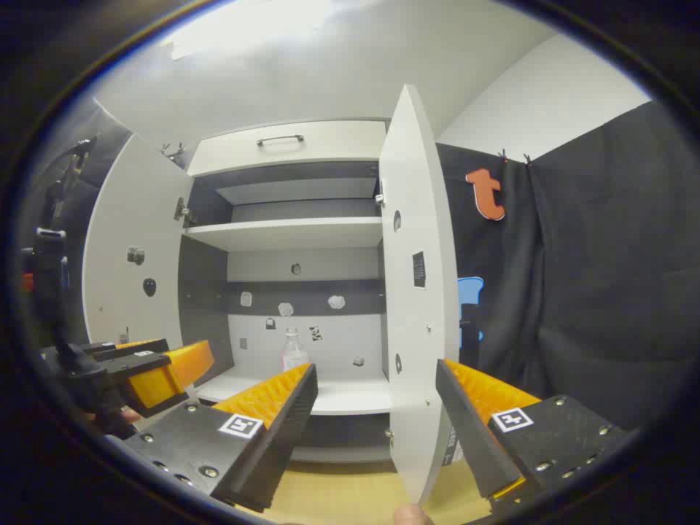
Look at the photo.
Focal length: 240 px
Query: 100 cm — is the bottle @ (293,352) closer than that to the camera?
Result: Yes
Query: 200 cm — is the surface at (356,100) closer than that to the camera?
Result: Yes
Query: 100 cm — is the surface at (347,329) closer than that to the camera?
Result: Yes
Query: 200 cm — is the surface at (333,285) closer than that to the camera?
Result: Yes
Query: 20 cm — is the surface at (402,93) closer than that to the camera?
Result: No
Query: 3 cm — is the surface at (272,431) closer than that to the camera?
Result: No
